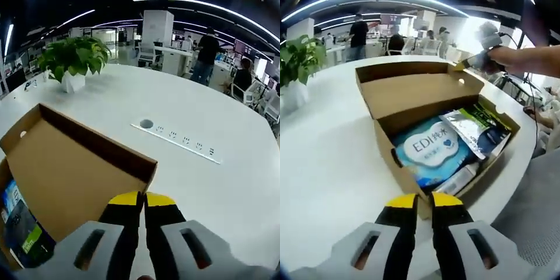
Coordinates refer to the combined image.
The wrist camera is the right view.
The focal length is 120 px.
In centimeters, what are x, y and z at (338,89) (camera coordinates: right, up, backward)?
(-34.9, 21.2, -40.9)

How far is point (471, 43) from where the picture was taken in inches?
135.61

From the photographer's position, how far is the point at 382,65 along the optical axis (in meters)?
0.252

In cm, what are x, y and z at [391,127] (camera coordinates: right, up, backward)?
(-4.9, 2.2, -21.0)

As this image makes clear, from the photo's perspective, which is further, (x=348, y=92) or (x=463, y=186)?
(x=348, y=92)

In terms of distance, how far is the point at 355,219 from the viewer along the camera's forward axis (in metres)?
0.151

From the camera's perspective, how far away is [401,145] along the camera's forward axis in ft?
0.728

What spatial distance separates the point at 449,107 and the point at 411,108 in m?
0.107

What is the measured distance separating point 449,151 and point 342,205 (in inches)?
8.65

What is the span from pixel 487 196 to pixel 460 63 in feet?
1.174

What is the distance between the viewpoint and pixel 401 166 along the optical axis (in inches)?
5.65

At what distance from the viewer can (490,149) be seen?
202mm

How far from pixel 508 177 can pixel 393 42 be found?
2883mm

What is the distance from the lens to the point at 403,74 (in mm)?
300

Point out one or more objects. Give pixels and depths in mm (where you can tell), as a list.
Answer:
- potted plant (288, 64)
- white mesh chair (543, 209)
- blue-and-white soft pack marked EDI (431, 148): 219 mm
- brown cardboard shoe box (390, 159)
- silver-green pouch (475, 128): 231 mm

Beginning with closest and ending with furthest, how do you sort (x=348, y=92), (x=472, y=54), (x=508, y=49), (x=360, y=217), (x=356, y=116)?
(x=360, y=217)
(x=508, y=49)
(x=356, y=116)
(x=348, y=92)
(x=472, y=54)

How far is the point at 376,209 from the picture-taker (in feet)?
0.561

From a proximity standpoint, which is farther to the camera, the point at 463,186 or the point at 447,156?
the point at 447,156
